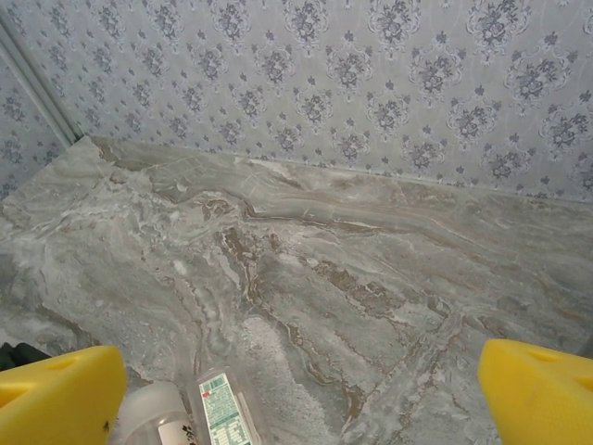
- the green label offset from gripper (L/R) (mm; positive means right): -60
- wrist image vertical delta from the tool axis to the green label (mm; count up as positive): -217
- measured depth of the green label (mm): 304
